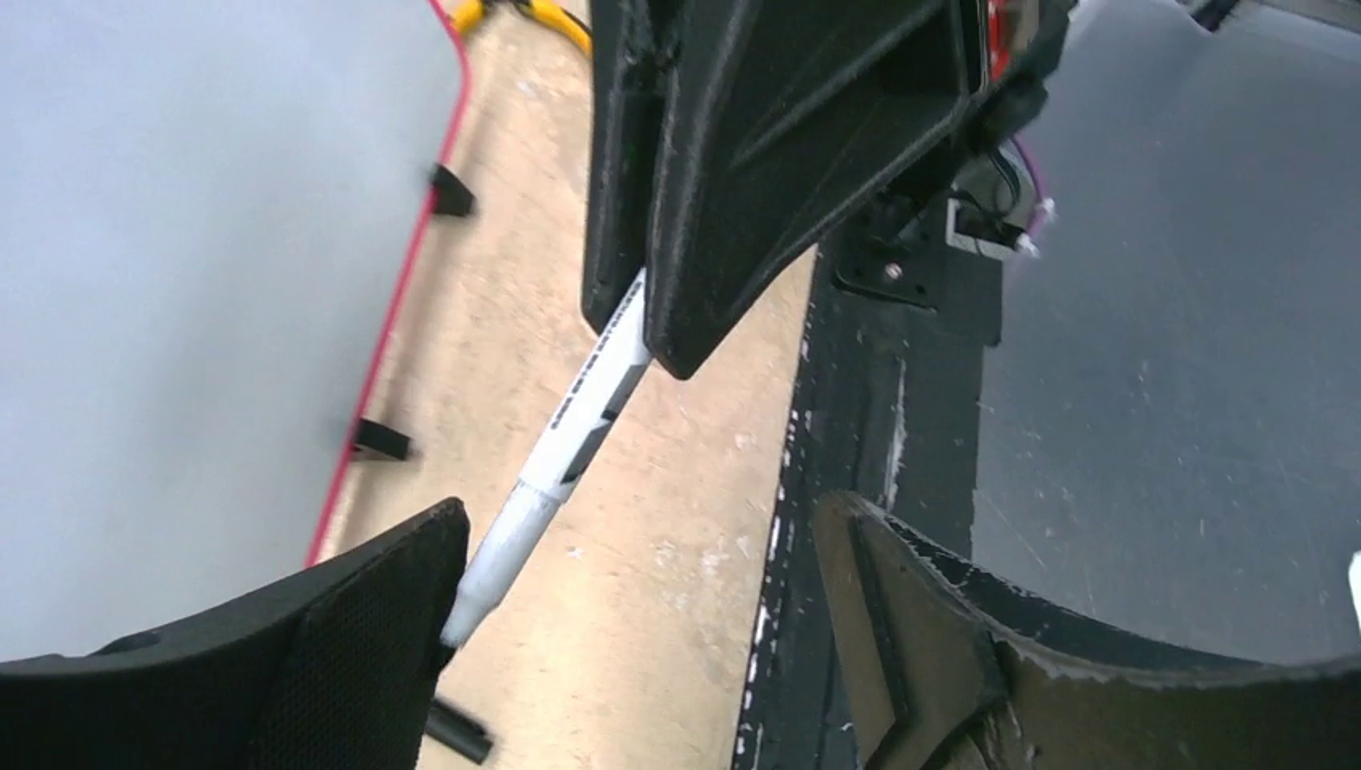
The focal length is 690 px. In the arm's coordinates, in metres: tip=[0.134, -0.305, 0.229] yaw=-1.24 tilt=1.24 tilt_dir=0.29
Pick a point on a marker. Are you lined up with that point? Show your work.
Marker: pixel (617, 364)
Going straight down, the gripper lands at: (618, 604)
Error right in the image ≈ -0.011 m
Error up in the image ≈ 0.015 m
Image right, in the arm's axes = (cos(yaw), sin(yaw)) = (cos(-1.24), sin(-1.24)) = (0.325, -0.946)
Image up, in the arm's axes = (-sin(yaw), cos(yaw)) = (0.946, 0.325)
Move = error right × image right + error up × image up = -0.011 × (0.325, -0.946) + 0.015 × (0.946, 0.325) = (0.011, 0.015) m
New position = tip + move = (0.134, -0.305) + (0.011, 0.015) = (0.145, -0.290) m
Distance to move = √(0.011² + 0.015²) = 0.019 m
Lined up (within 0.02 m)? 0.019 < 0.02, so yes
